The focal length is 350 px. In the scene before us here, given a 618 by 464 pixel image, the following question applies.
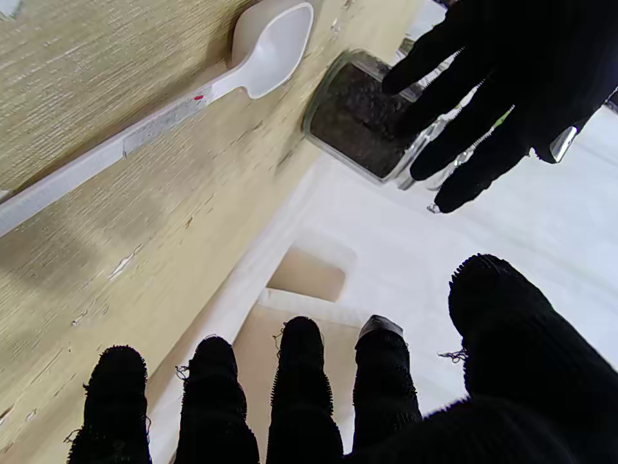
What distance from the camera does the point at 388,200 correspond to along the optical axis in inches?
29.13

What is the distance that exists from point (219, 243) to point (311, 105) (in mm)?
181

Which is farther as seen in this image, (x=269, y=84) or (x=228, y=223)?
(x=228, y=223)

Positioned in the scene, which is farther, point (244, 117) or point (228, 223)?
point (228, 223)

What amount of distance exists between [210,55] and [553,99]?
153 mm

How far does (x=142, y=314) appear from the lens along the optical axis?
0.290 m

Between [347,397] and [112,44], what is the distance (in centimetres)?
54.4

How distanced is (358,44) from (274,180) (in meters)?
0.193

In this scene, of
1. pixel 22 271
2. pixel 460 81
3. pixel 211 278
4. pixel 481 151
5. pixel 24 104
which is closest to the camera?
pixel 24 104

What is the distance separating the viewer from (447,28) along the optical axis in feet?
0.746

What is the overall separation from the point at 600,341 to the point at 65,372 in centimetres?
83.2

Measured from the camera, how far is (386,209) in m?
0.727

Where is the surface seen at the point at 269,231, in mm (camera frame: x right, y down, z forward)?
(-74, -1, 648)

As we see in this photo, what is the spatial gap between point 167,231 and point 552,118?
22.2 centimetres

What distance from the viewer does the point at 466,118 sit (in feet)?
0.771

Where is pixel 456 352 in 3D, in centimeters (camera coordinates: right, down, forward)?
(24.9, 20.3, 60.7)

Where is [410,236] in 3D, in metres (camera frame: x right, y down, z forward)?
(0.199, 0.008, 0.704)

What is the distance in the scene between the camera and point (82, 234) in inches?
5.83

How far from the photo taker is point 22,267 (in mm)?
126

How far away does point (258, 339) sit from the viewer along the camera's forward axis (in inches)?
22.14

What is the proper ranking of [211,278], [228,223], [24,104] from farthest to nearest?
[211,278]
[228,223]
[24,104]

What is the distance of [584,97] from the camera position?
0.156 metres

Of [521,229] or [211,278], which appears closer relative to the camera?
[211,278]
